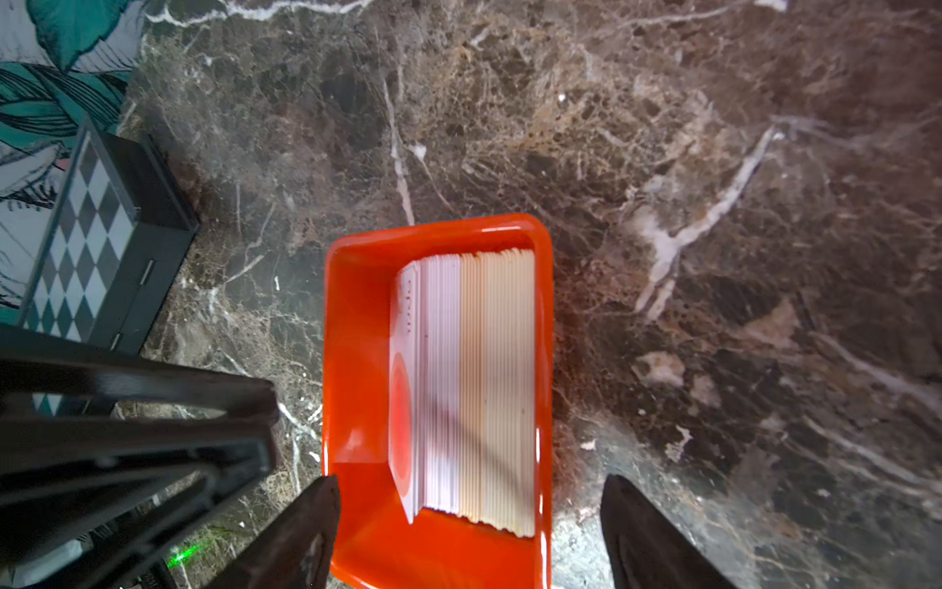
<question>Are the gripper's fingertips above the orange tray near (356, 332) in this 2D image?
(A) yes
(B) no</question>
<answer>B</answer>
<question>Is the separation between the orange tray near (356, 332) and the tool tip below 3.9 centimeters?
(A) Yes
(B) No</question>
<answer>B</answer>
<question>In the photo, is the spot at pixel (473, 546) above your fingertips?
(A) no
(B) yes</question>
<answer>A</answer>
